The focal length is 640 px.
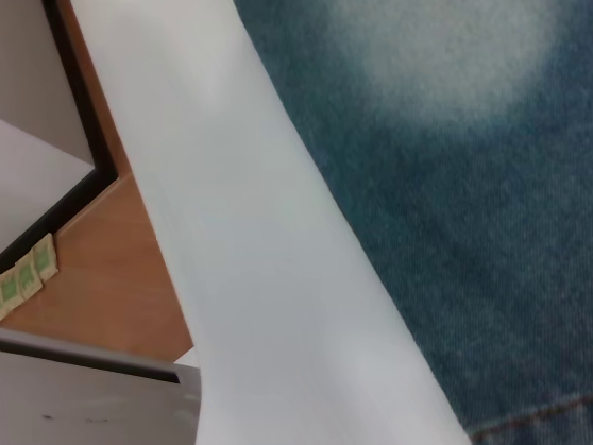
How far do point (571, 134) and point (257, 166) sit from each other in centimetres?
13.3

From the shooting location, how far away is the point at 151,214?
322mm

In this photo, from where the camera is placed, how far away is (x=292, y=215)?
0.907 ft

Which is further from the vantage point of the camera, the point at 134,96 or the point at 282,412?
the point at 134,96

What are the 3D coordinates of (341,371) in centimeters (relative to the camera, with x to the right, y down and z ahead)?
(1.7, 5.6, 24.2)

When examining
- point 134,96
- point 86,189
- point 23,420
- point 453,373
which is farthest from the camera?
point 86,189

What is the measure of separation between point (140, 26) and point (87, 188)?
117.1 cm

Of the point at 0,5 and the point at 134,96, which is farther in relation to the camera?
the point at 0,5

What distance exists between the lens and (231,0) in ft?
1.118

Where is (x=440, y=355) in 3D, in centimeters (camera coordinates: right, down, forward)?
(5.0, 4.6, 22.4)

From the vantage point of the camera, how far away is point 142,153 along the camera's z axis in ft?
1.114

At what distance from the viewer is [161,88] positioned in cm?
34.8

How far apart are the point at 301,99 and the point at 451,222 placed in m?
0.096

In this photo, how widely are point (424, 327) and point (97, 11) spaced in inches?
11.61

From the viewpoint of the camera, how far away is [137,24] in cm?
37.7

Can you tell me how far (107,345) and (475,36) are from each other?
1215mm

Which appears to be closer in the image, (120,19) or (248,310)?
(248,310)

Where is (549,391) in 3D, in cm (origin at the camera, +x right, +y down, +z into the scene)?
(8.0, 5.3, 20.4)

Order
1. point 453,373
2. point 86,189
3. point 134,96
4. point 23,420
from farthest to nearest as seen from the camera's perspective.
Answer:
point 86,189
point 23,420
point 134,96
point 453,373

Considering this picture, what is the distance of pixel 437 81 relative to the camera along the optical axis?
10.26 inches

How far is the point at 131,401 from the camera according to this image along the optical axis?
2.020ft

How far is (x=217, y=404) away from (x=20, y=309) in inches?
54.78

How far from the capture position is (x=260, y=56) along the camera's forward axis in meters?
0.315
